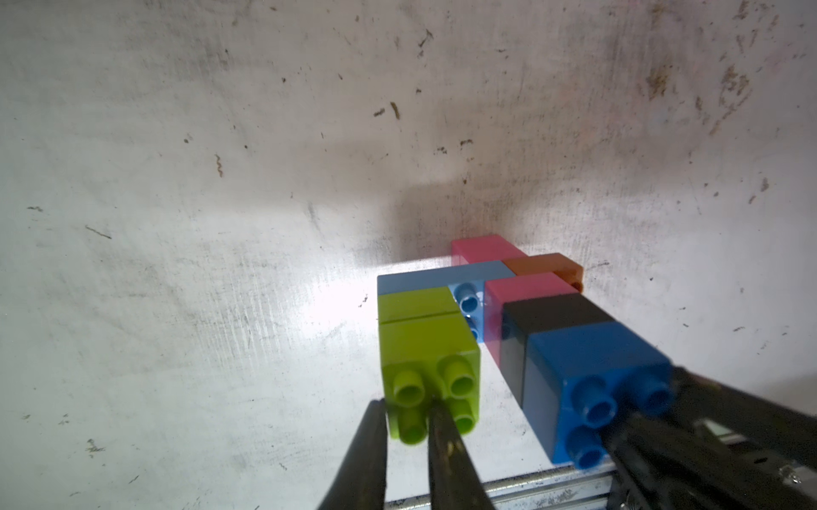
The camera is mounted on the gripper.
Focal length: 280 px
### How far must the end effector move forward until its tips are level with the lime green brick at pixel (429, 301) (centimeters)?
~3.1 cm.

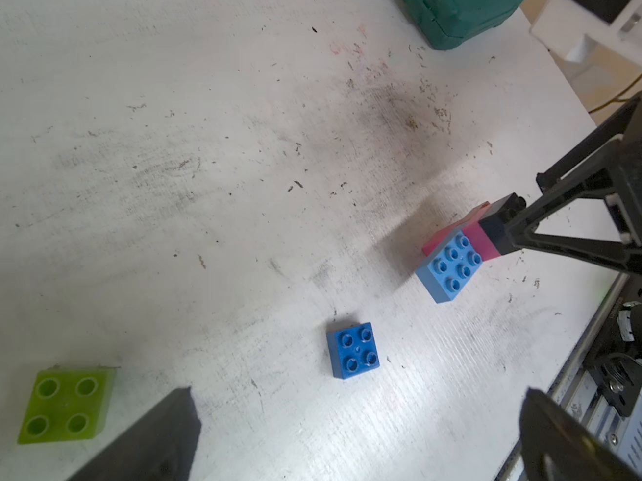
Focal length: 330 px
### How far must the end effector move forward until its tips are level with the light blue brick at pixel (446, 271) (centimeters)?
~14.5 cm.

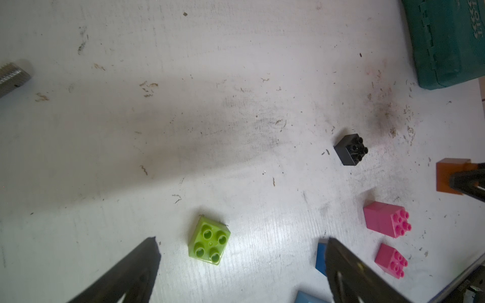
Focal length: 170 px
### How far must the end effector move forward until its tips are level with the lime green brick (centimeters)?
~4.6 cm.

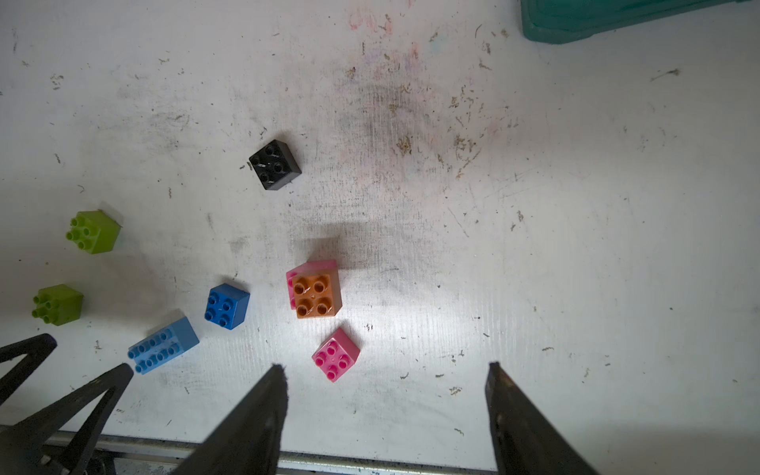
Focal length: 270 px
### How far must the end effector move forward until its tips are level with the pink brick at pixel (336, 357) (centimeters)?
~11.3 cm.

